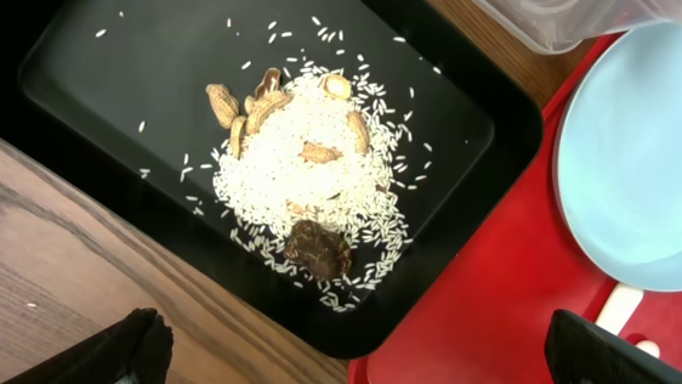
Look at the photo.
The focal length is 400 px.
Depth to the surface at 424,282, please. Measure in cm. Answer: Around 23.2 centimetres.
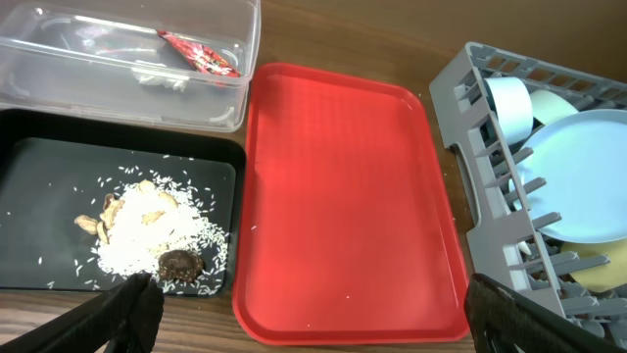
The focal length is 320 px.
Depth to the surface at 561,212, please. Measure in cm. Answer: Around 44.1 centimetres.
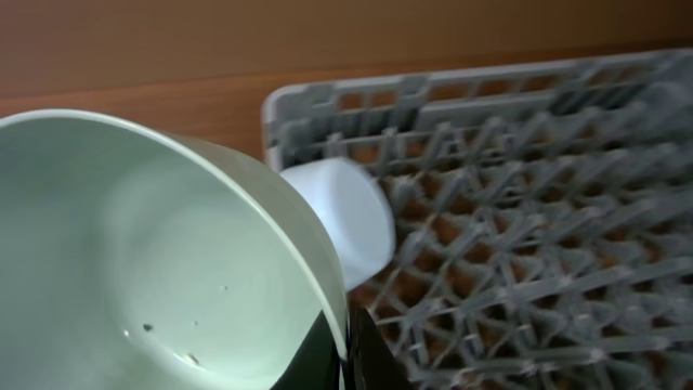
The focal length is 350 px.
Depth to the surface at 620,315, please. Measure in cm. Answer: Around 33.5 centimetres.
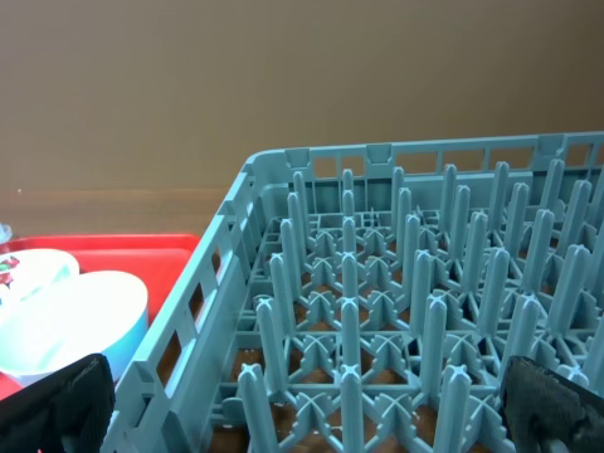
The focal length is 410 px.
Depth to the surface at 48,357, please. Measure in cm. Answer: Around 34.9 centimetres.
